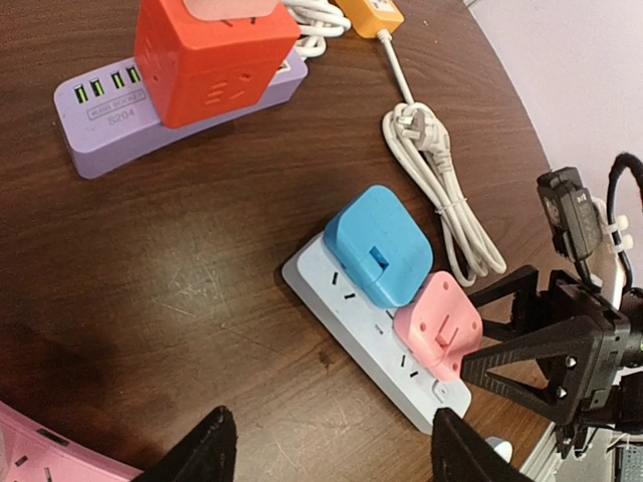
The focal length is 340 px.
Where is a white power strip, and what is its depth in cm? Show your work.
Location: (363, 326)
Edge pixels: (353, 358), (392, 323)
Size in pixels = sqrt((392 - 353)^2 + (358 - 323)^2) = 52 px
True size: about 3.2 cm
Depth = focal length * true size / size in pixels = 340 * 3.2 / 52 = 20.9 cm
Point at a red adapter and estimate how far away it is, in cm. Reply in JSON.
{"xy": [204, 69], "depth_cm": 12.1}
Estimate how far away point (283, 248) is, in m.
0.207
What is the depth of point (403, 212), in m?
0.208
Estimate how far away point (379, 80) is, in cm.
29.4
